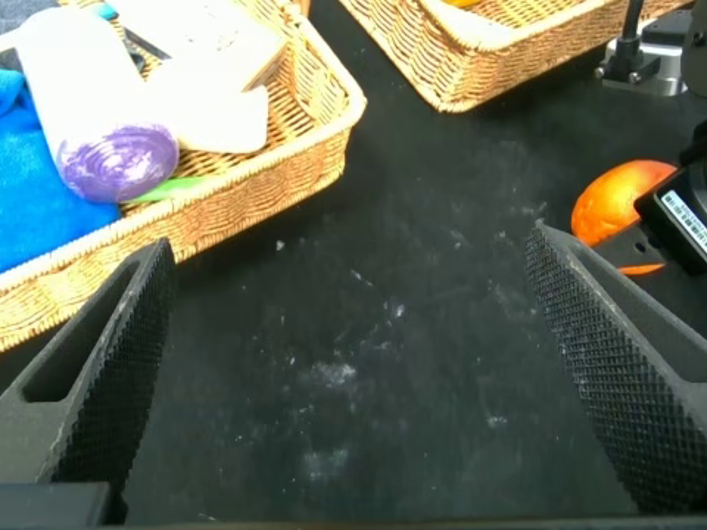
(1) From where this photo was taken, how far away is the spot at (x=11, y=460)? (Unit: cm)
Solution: 6.4 centimetres
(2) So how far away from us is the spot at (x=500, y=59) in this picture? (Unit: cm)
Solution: 36.5 centimetres
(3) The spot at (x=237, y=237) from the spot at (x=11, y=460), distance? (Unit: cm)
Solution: 25.4 centimetres
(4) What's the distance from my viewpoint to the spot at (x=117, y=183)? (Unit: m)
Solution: 0.255 metres
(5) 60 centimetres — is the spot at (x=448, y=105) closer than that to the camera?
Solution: yes
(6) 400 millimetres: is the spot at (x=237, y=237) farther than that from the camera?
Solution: no
